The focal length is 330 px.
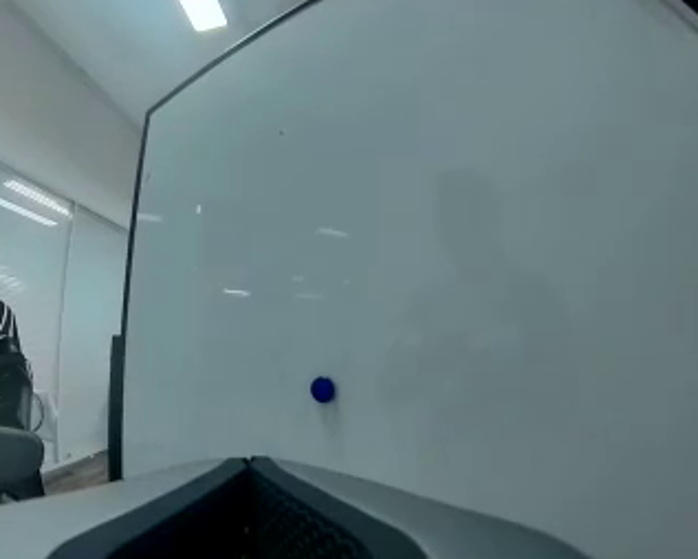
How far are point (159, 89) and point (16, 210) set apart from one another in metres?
1.58

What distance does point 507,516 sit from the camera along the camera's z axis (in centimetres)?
28.0

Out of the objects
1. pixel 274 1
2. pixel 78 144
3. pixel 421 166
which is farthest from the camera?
pixel 78 144

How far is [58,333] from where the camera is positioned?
1.98m

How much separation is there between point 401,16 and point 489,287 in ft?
1.27

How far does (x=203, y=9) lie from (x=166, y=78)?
1330 mm

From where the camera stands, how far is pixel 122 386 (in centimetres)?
54.8

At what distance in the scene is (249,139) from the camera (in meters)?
0.51

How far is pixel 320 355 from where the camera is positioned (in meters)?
0.39

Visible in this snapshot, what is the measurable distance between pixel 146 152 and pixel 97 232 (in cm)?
260.1

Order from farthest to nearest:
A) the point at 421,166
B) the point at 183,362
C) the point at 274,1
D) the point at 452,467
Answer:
the point at 274,1 → the point at 183,362 → the point at 421,166 → the point at 452,467

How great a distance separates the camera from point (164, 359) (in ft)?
1.66

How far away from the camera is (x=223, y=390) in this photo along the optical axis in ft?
1.45

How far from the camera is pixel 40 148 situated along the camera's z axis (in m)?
1.77

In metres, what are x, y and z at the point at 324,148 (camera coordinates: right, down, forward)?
(-0.027, -0.177, 0.441)

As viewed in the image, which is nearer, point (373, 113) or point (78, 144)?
point (373, 113)

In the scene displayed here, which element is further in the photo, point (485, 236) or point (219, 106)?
point (219, 106)

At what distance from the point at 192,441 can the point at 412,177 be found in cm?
49.0

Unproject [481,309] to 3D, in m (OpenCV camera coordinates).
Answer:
(0.130, 0.028, 0.333)

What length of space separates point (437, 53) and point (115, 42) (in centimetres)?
271.1

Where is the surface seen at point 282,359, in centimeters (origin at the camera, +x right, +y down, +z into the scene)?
(-8.1, 10.3, 41.0)

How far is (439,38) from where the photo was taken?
395 millimetres
